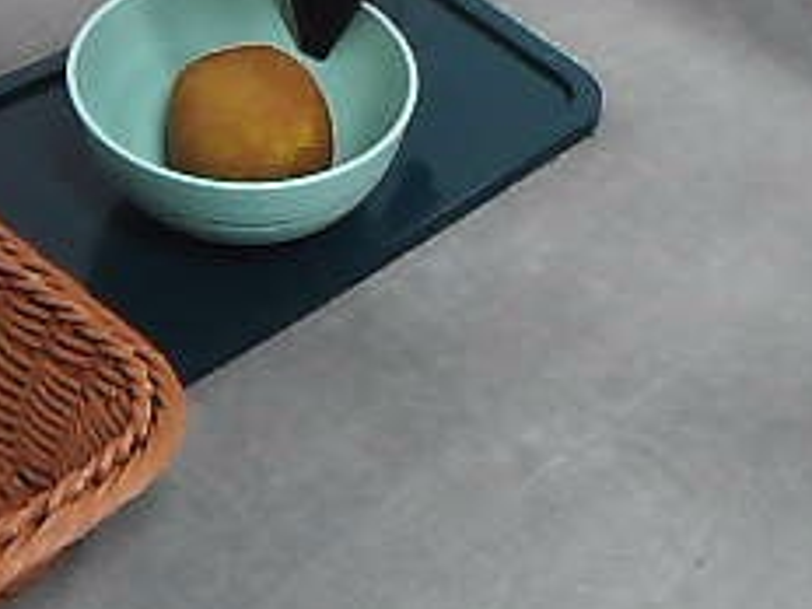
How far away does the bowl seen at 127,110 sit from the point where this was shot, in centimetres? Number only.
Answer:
59.3
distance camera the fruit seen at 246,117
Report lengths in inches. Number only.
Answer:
22.2
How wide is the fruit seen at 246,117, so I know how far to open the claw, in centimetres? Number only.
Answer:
5.7
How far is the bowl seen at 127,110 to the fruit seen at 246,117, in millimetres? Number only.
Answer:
59
